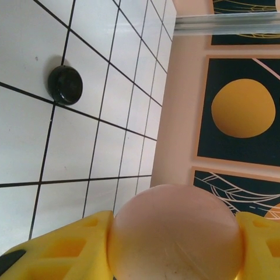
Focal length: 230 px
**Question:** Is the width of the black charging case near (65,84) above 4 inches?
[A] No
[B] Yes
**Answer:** A

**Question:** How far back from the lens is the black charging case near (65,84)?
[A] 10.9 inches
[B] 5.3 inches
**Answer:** A

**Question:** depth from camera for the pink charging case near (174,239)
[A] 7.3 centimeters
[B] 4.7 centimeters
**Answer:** A

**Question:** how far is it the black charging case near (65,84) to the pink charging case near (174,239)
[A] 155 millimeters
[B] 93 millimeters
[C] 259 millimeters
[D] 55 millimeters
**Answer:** C

